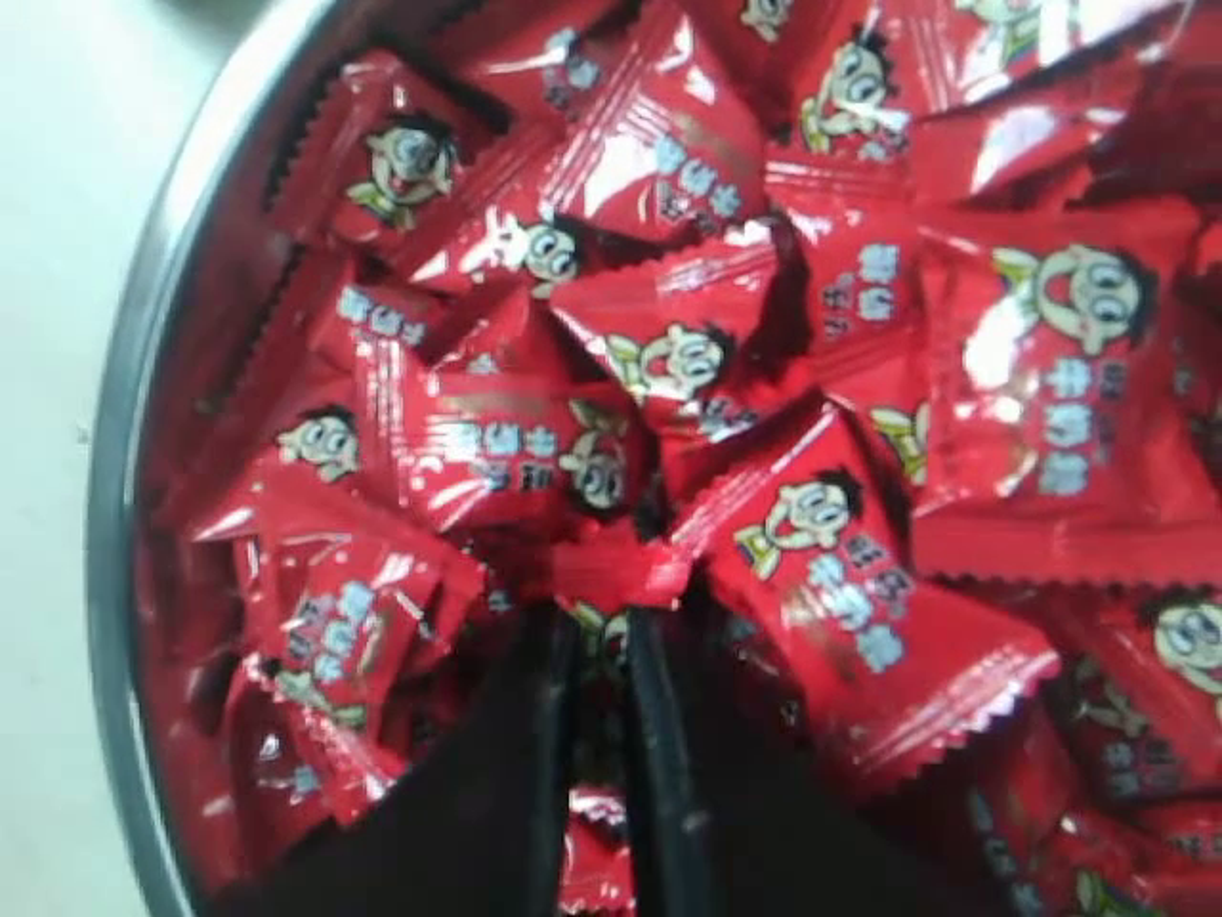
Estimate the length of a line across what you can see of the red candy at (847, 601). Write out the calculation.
Actual span ≈ 4.0 cm
Endpoints: (734, 472), (967, 738)
Span in pixels = √((967 − 734)² + (738 − 472)²) = 354 px
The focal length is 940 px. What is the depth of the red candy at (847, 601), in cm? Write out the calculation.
Distance from the camera = focal length × actual span ÷ span in pixels = 940 × 4.0 ÷ 354 = 10.6 cm
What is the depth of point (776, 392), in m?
0.121
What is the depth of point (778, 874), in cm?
6.3
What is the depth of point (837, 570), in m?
0.112
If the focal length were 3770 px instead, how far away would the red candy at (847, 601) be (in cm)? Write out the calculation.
Distance from the camera = focal length × actual span ÷ span in pixels = 3770 × 4.0 ÷ 354 = 42.6 cm
